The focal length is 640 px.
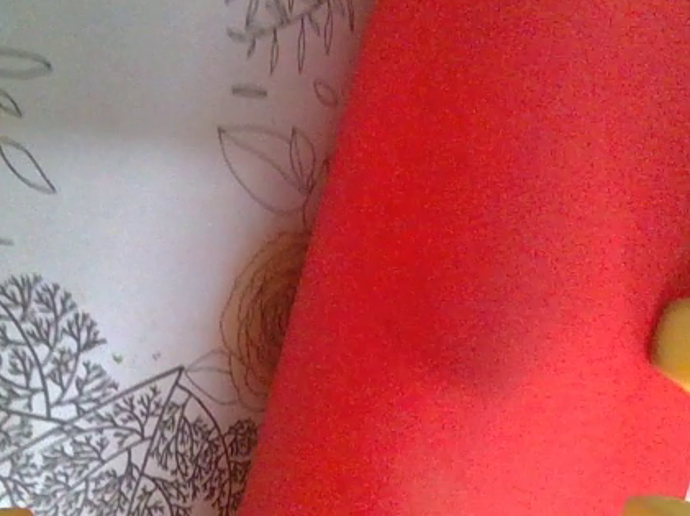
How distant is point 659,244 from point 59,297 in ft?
0.387

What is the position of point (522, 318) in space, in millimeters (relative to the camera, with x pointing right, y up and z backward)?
(34, -12, -123)

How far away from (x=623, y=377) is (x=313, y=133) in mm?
83

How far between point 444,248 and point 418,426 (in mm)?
34

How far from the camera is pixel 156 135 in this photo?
0.109m

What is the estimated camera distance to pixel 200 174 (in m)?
0.117

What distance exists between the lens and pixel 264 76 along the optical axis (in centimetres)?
12.2

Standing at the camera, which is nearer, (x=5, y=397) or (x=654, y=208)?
(x=5, y=397)

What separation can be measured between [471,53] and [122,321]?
0.079 meters

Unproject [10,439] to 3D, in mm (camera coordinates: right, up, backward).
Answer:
(-56, -30, -101)

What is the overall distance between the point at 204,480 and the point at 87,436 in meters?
0.030

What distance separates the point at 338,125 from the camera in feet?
0.449

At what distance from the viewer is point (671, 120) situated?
0.437ft

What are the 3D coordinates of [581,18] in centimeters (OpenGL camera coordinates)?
(4.3, 4.4, -12.2)

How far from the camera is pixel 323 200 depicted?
0.131 m

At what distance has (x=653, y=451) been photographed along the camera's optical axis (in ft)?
0.460

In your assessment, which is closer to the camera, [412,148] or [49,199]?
[49,199]

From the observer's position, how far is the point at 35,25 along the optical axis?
0.305ft

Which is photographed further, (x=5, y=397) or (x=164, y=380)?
(x=164, y=380)

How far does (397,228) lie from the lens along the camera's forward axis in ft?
0.394

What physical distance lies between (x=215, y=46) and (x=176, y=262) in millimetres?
39
